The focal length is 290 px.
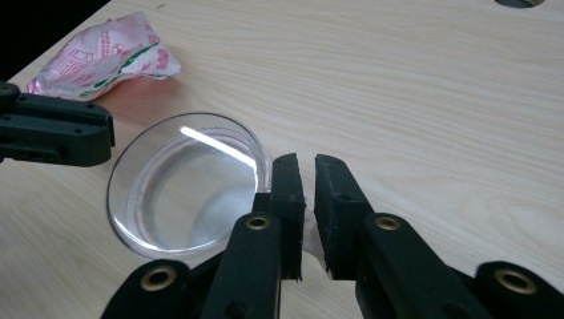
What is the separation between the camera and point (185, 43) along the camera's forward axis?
37.2cm

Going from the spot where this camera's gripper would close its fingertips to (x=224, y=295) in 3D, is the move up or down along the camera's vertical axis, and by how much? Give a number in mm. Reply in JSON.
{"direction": "down", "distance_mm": 17}

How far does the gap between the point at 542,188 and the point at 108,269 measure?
1.090ft

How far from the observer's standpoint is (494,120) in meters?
0.239

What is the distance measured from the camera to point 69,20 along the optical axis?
1.626ft

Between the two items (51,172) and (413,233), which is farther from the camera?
(51,172)

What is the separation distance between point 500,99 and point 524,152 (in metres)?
0.055

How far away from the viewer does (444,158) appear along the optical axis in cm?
22.9

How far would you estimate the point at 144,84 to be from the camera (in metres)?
0.343

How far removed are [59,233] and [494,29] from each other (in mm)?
460

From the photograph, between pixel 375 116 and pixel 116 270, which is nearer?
pixel 116 270

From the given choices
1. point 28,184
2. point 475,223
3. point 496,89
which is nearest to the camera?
point 475,223

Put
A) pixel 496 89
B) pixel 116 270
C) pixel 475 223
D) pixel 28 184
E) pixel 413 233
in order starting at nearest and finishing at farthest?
pixel 413 233
pixel 475 223
pixel 116 270
pixel 496 89
pixel 28 184

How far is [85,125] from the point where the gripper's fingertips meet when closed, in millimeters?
110

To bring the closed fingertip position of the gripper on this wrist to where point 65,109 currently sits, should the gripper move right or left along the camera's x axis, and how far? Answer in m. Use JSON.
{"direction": "left", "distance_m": 0.116}

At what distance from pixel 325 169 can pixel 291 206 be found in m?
0.023

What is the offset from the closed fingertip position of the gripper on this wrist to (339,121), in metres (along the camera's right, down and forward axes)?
(0.045, -0.041, 0.153)

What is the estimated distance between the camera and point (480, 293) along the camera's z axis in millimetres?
57

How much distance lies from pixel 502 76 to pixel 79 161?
33.1 centimetres

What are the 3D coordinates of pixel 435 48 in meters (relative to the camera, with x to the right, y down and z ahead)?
(0.157, -0.113, 0.292)

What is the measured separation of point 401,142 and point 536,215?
0.102 metres

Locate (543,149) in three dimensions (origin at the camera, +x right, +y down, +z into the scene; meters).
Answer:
(0.200, -0.007, 0.219)

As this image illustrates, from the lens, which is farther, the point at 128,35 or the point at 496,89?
the point at 128,35

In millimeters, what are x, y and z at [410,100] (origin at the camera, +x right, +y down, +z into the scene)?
(118, -54, 264)

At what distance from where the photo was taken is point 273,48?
0.335 meters

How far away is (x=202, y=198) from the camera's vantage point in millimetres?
242

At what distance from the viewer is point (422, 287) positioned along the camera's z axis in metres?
0.051
